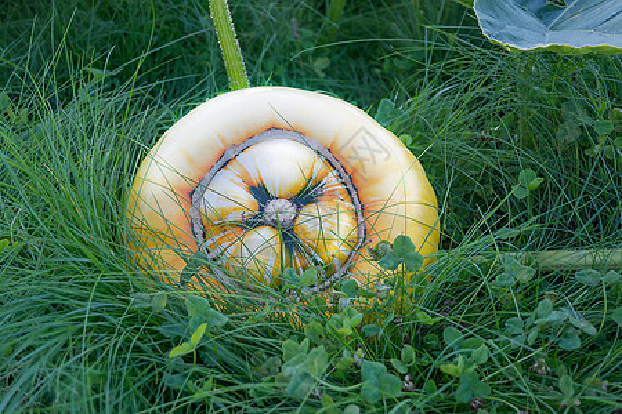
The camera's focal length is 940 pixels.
how long is the yellow pumpkin near (275, 192)
Round it. Answer: Around 0.24m.
Quick one: depth of the yellow pumpkin near (275, 192)? Round it. Answer: Around 0.75m.
What's the camera depth reading for the broad green leaf near (205, 312)? Round it. Answer: Around 0.63m.
